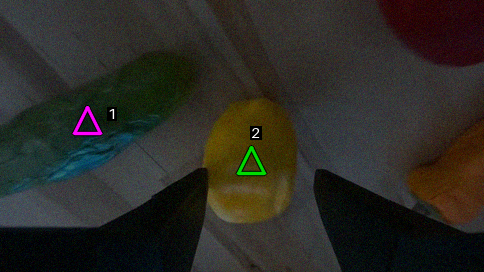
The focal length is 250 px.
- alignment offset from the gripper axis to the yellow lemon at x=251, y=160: 0.7 centimetres left, then 1.2 centimetres up
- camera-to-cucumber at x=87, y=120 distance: 10.6 centimetres
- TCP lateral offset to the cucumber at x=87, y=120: 7.8 centimetres left
